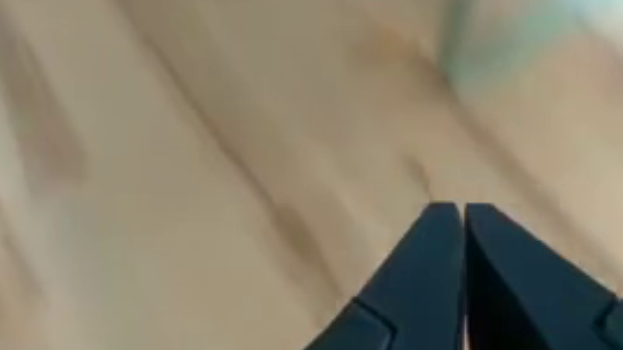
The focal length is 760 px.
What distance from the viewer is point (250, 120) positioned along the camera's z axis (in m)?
0.390

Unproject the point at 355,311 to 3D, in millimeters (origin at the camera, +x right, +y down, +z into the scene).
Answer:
(5, 13, 74)

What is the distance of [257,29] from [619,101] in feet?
0.660

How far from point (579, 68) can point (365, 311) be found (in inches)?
14.47

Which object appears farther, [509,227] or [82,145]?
[82,145]

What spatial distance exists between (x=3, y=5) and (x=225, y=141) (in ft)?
0.497

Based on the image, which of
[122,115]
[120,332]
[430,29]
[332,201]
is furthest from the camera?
[430,29]

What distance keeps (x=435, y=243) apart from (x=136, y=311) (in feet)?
0.889

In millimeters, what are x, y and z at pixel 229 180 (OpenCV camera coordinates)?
(-38, 2, 372)

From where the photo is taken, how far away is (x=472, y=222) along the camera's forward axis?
98 mm

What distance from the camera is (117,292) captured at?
346 mm

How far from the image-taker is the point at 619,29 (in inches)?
16.42

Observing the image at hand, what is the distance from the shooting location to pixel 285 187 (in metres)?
0.370

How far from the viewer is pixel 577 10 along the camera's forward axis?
0.424 m

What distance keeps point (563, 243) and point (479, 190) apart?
0.048 m

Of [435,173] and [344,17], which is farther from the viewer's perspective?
[344,17]

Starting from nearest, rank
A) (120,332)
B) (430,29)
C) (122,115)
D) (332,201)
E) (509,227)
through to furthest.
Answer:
1. (509,227)
2. (120,332)
3. (332,201)
4. (122,115)
5. (430,29)

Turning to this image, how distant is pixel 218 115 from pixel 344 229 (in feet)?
0.293

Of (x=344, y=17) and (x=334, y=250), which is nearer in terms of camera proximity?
(x=334, y=250)

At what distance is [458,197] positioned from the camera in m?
0.366

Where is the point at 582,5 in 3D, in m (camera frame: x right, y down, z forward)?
(0.160, -0.100, 0.426)

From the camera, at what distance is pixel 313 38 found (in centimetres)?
41.5

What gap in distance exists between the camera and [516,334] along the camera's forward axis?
2.95 inches
